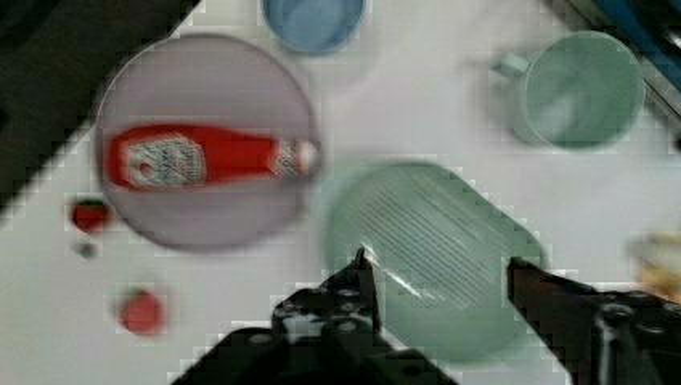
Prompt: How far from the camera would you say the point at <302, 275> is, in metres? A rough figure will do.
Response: Approx. 0.58 metres.

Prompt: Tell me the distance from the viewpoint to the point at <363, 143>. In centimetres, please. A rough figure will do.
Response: Approx. 59 centimetres.

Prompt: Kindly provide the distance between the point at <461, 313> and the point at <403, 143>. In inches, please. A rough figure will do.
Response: Approx. 8 inches.

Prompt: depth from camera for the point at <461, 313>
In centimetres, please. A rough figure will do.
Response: Approx. 56 centimetres.

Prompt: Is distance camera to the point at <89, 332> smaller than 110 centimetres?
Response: Yes.

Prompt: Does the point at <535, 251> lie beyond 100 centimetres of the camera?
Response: No.

